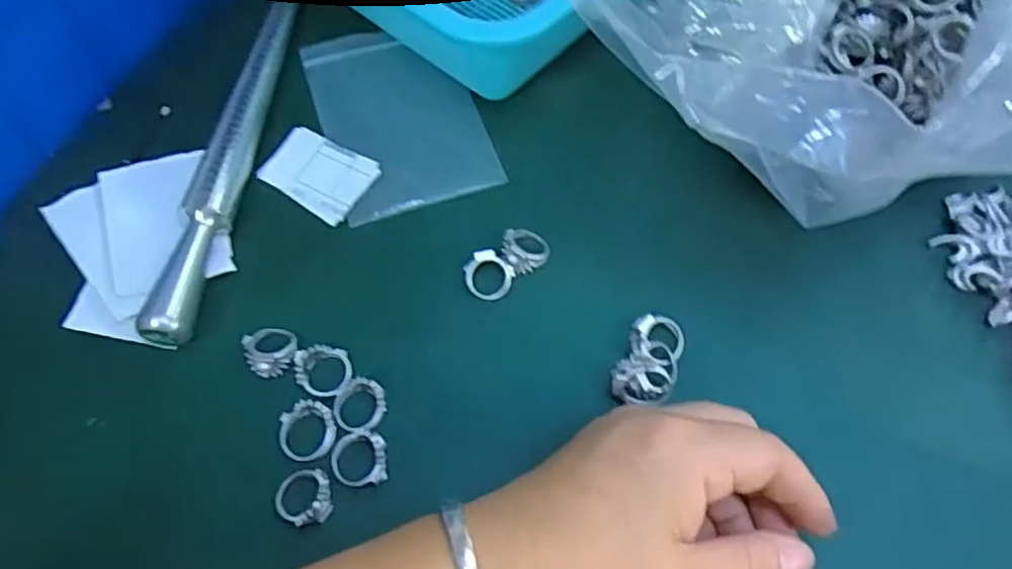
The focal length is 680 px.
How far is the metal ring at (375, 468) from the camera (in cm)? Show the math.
Endpoints: (330, 459), (386, 459)
True size ≈ 2.2 cm
Size in pixels = 386 - 330 = 56 px
Depth = focal length · true size / size in pixels = 680 · 2.2 / 56 = 26.7 cm
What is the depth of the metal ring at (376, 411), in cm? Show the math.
Endpoints: (359, 376), (359, 431)
True size ≈ 2.2 cm
Size in pixels = 431 - 376 = 55 px
Depth = focal length · true size / size in pixels = 680 · 2.2 / 55 = 27.2 cm
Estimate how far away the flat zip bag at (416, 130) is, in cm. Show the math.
Endpoints: (363, 33), (413, 210)
True size ≈ 9.6 cm
Size in pixels = √((413 - 363)² + (210 - 33)²) = 184 px
Depth = focal length · true size / size in pixels = 680 · 9.6 / 184 = 35.5 cm
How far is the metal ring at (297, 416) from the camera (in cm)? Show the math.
Endpoints: (307, 399), (307, 462)
True size ≈ 2.5 cm
Size in pixels = 462 - 399 = 63 px
Depth = focal length · true size / size in pixels = 680 · 2.5 / 63 = 27.0 cm
